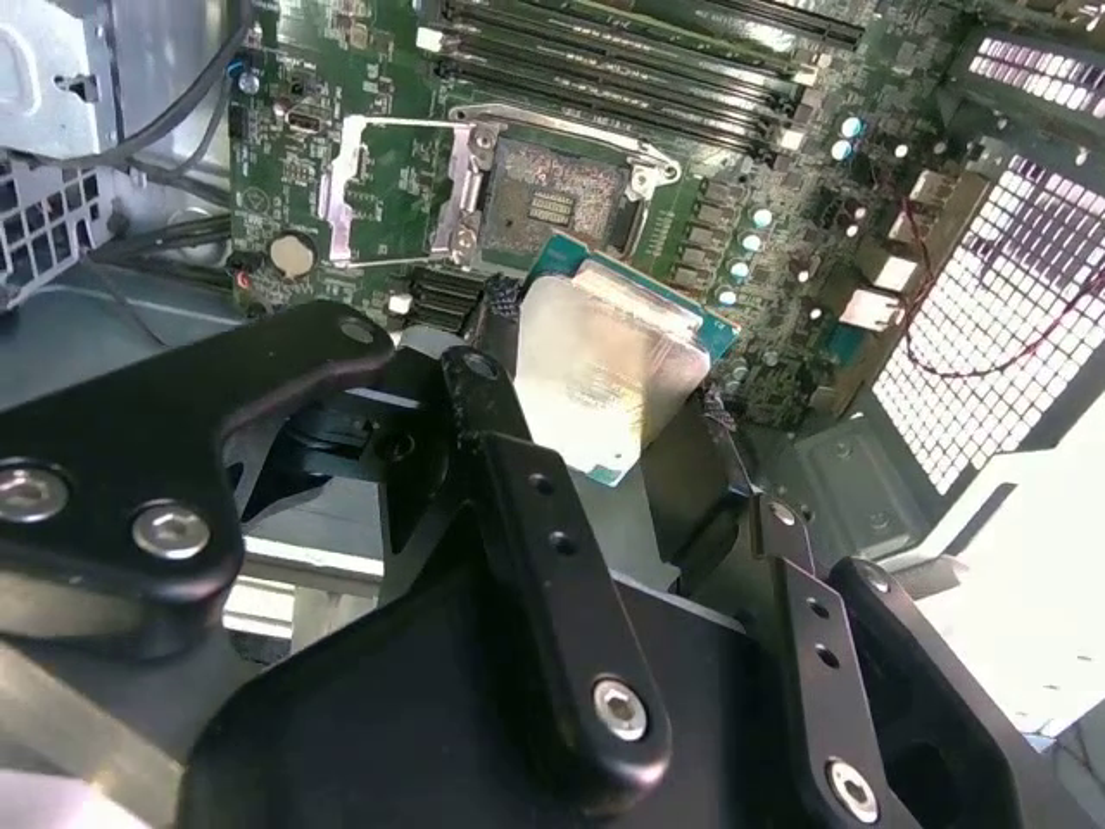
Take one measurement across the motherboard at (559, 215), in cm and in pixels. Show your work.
Actual size: about 29.9 cm
Opposite edges: (233, 215), (896, 215)
Apparent size = 896 - 233 = 663 px
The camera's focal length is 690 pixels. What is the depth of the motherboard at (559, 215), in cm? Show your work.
Distance from the camera = focal length * actual size / apparent size = 690 * 29.9 / 663 = 31.1 cm
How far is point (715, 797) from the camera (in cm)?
6.5
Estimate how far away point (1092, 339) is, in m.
0.205
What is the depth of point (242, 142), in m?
0.296
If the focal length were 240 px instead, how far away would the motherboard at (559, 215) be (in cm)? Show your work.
Distance from the camera = focal length * actual size / apparent size = 240 * 29.9 / 663 = 10.8 cm
